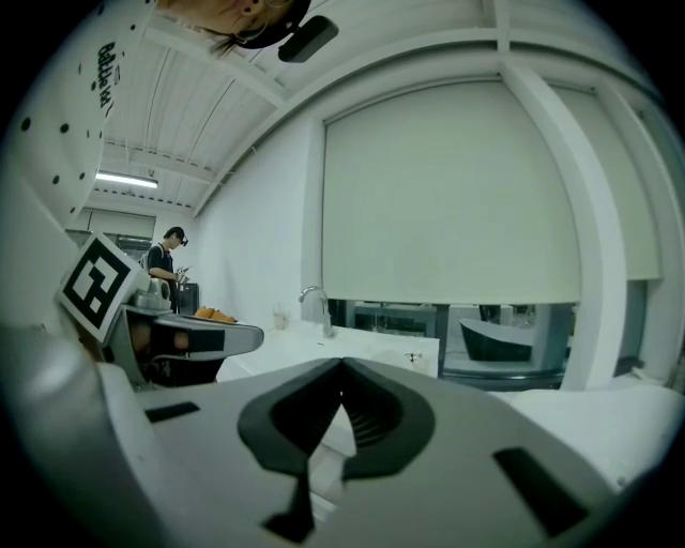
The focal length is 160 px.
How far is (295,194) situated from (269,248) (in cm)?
45.2

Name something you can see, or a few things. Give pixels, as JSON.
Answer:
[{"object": "person", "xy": [163, 263]}]

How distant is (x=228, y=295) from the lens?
5.240ft

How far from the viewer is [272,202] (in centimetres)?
118.5

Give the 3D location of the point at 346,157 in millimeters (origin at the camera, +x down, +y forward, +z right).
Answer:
(-882, 1034, 18)

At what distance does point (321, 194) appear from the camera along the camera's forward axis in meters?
1.141

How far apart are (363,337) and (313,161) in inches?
49.02

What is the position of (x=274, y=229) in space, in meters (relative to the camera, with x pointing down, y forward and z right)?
(-0.364, 1.144, -0.523)

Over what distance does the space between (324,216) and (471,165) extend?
0.962 metres

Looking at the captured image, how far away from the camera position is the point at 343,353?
62.3 centimetres

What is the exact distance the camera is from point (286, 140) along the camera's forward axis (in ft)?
3.841

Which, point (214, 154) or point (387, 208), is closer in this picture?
point (387, 208)

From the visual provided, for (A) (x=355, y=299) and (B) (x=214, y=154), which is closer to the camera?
(A) (x=355, y=299)

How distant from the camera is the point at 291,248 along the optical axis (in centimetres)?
103.1

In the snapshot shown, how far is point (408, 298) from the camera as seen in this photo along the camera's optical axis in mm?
807

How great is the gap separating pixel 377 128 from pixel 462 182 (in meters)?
0.726

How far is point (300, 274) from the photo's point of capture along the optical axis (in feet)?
3.215

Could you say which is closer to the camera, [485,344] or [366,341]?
[366,341]
